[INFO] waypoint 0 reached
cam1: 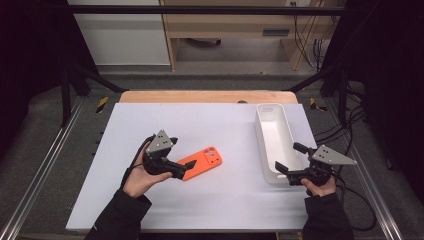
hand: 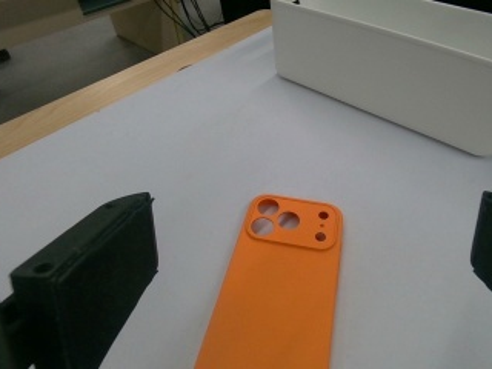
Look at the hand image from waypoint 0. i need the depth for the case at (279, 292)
21.8 cm.
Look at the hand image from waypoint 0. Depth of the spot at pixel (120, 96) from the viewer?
45.0 cm.
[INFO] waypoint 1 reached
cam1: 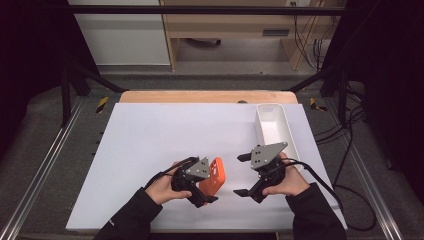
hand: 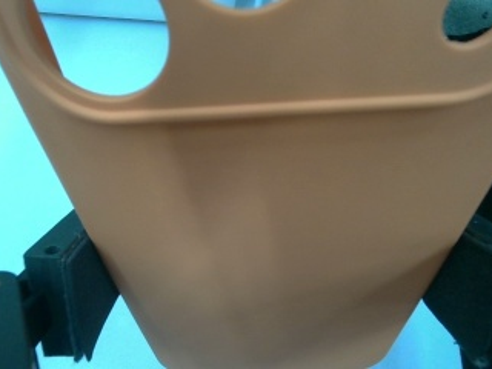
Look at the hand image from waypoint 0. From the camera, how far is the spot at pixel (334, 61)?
34.2 cm.
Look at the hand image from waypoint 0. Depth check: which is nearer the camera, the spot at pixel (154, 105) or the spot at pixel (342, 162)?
The spot at pixel (342, 162).
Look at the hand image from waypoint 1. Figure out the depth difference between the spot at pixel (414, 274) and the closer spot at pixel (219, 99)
3.1 cm.
